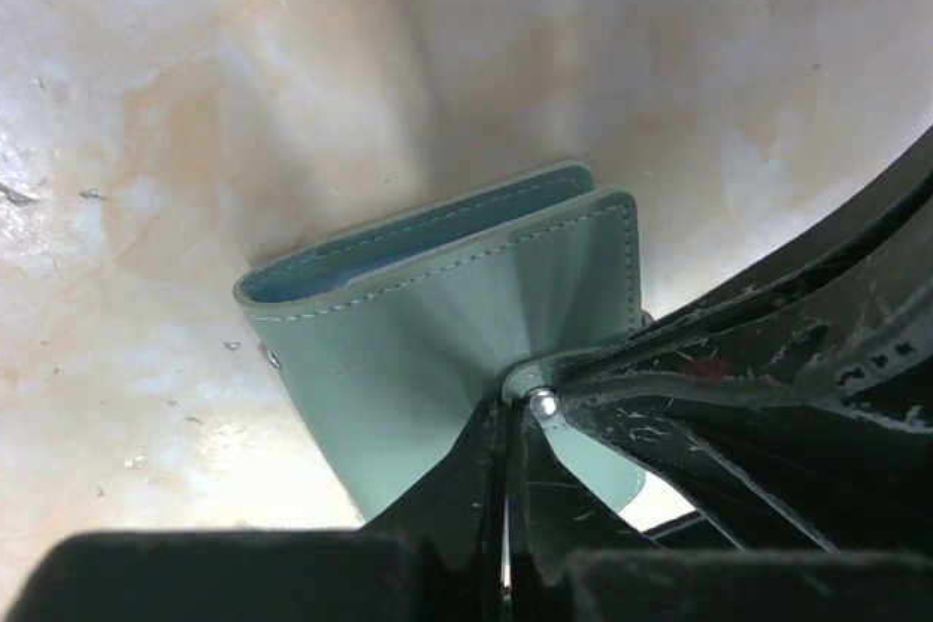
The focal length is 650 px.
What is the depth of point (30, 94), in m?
0.100
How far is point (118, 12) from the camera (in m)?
0.096
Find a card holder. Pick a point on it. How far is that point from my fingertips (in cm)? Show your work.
Where the fingertips would meet: pixel (504, 422), depth ≈ 14.9 cm
Card holder: pixel (429, 339), depth ≈ 13.3 cm
Ahead = object depth - fingertip depth = 13.3 - 14.9 = -1.6 cm
Right of the fingertips ≈ -1.6 cm
Down from the fingertips ≈ -1.9 cm
Total distance = √(ahead² + right² + down²) = √((-1.6)² + (-1.6)² + (-1.9)²) = 3.0 cm
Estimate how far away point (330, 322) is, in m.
0.124
